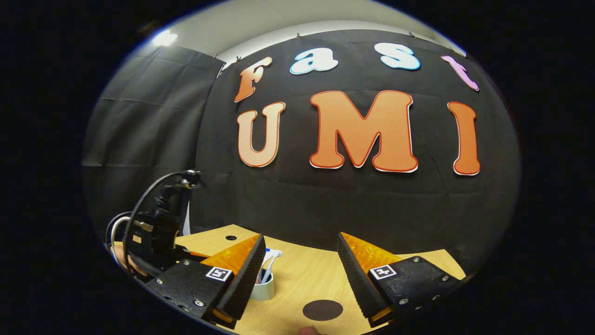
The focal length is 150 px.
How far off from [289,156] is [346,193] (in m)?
0.247

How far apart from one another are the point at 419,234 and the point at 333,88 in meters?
0.645

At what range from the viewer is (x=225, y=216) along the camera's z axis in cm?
77.9

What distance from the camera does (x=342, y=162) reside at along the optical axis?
45.9cm

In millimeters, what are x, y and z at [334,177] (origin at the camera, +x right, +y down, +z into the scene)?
(92, -13, 483)

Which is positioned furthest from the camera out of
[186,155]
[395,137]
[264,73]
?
[186,155]

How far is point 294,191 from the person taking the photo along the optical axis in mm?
562

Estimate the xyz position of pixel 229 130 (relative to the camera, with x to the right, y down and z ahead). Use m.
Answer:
(-0.401, -0.302, 0.720)

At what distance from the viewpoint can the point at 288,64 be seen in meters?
0.532

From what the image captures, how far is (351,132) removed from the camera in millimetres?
430

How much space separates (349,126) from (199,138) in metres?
0.859

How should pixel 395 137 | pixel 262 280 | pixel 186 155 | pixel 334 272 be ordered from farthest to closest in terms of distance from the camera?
pixel 186 155
pixel 334 272
pixel 395 137
pixel 262 280

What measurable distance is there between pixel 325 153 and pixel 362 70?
15.31 inches

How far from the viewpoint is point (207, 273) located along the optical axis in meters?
0.061

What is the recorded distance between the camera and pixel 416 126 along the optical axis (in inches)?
13.31

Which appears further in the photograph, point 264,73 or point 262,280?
point 264,73

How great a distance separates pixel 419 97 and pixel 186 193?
124.1 centimetres

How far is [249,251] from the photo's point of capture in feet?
0.356

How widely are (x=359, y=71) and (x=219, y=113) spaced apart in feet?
2.570

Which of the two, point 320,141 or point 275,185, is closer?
point 320,141

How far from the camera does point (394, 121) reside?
1.194 feet

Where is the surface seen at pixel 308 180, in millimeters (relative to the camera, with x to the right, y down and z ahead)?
(12, -2, 527)

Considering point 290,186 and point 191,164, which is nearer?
point 290,186
